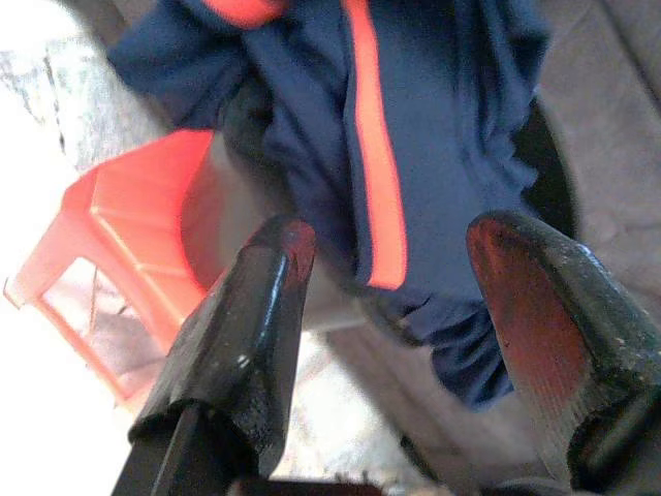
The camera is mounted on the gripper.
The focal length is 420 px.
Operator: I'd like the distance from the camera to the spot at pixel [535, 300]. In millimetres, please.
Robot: Approx. 73 millimetres
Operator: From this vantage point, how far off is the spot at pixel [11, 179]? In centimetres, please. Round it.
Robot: Approx. 73 centimetres
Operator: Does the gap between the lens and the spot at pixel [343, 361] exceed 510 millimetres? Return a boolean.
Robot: True
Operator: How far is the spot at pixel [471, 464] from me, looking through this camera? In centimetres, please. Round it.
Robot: Approx. 88 centimetres
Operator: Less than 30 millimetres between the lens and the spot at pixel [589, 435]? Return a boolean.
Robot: False
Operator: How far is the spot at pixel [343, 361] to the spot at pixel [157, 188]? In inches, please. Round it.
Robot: Approx. 28 inches
